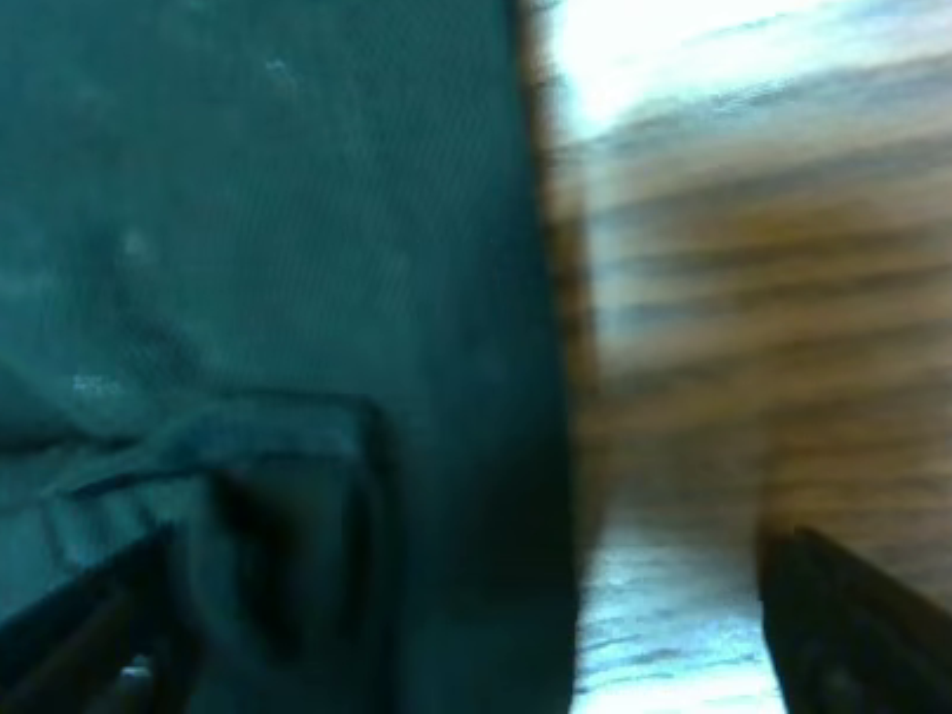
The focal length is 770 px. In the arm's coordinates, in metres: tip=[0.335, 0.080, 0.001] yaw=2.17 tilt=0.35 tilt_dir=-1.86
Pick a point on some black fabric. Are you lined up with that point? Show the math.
Black fabric: at (140, 182)
Spot straight below the gripper: (499, 535)
Error right in the image ≈ -0.050 m
Error up in the image ≈ 0.046 m
Image right, in the arm's axes = (cos(yaw), sin(yaw)) = (cos(2.17), sin(2.17)) = (-0.564, 0.826)
Image up, in the arm's axes = (-sin(yaw), cos(yaw)) = (-0.826, -0.564)
Move = error right × image right + error up × image up = -0.050 × (-0.564, 0.826) + 0.046 × (-0.826, -0.564) = (-0.010, -0.067) m
New position = tip + move = (0.335, 0.080) + (-0.010, -0.067) = (0.325, 0.013) m
Distance to move = √((-0.010)² + (-0.067)²) = 0.068 m
Lined up (within 0.02 m)? 0.068 ≥ 0.02, so no
